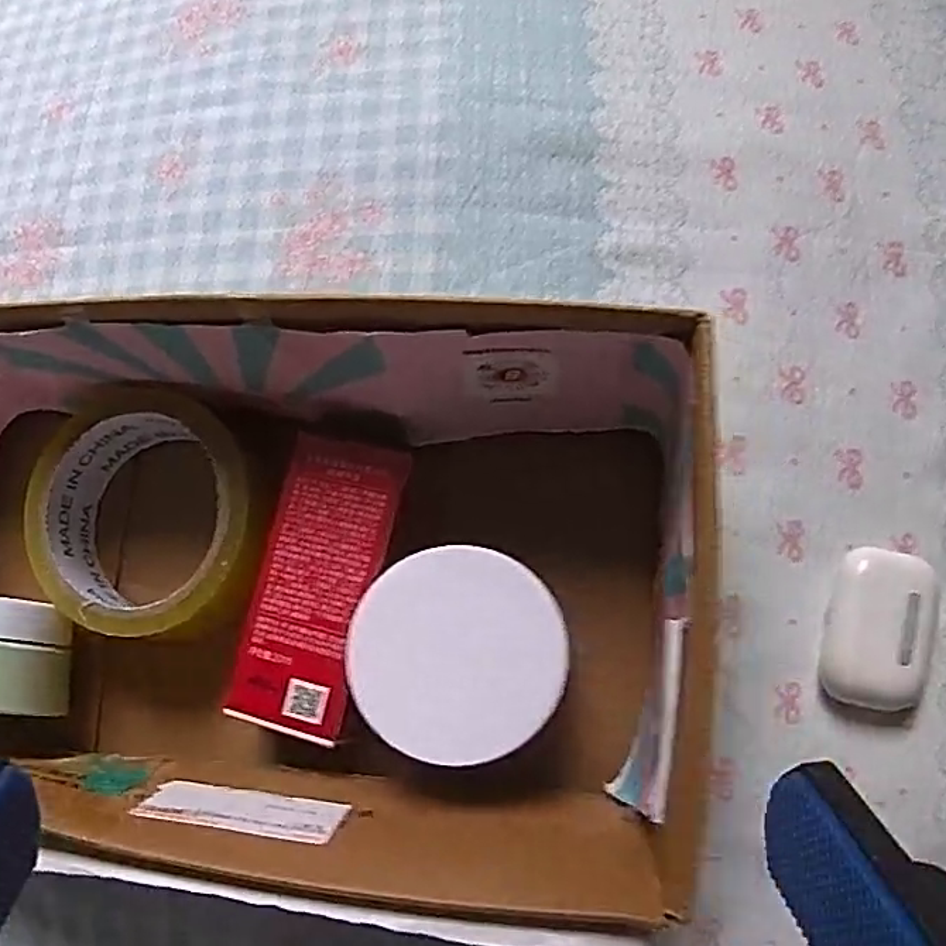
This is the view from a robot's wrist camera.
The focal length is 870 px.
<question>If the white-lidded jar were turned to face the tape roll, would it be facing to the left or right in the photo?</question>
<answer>left</answer>
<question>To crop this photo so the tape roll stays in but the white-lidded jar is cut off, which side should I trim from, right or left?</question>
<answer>right</answer>
